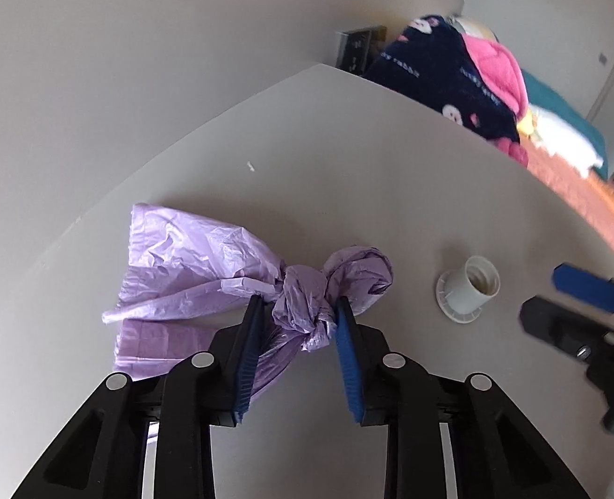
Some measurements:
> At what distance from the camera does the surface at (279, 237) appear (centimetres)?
15.2 cm
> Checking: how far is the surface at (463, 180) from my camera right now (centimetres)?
20.9 cm
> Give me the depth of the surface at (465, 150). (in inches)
9.3 in
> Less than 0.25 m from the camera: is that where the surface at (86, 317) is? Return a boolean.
true
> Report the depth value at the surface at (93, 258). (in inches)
5.0 in
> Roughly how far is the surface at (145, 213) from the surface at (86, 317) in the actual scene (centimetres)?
6.1 cm
